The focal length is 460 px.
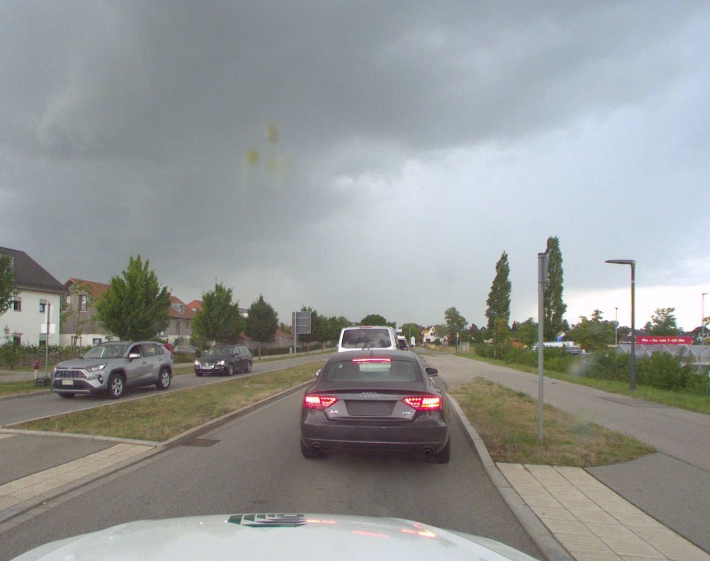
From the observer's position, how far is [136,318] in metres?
24.3

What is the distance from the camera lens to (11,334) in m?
31.5

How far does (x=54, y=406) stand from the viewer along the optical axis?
400 inches

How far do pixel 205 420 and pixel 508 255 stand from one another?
246 feet

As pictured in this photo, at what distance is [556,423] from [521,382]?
10.7m

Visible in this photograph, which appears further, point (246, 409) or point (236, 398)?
point (236, 398)

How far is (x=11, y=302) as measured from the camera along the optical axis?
15.7 metres

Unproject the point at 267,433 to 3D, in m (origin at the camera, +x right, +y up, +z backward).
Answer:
(-1.51, -2.55, -7.49)

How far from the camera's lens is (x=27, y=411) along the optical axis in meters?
9.15

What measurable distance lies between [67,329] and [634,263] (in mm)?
60242

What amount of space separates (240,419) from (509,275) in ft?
239

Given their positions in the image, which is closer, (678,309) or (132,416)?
(132,416)

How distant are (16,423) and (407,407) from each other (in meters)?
7.37

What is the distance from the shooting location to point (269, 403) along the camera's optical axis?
1117 cm

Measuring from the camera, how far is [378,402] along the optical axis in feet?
17.0

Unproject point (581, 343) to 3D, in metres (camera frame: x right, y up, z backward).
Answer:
(14.50, -4.38, -34.52)

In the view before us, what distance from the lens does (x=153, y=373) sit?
1343cm

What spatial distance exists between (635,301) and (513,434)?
11.3 metres

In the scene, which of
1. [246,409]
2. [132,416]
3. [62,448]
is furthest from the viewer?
[246,409]

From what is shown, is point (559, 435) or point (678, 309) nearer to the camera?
point (559, 435)

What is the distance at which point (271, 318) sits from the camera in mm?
49320

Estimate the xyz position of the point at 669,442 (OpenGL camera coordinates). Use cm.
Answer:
(427, -230, -735)

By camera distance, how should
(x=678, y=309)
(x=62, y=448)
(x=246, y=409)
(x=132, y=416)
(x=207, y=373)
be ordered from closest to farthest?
(x=62, y=448), (x=132, y=416), (x=246, y=409), (x=207, y=373), (x=678, y=309)
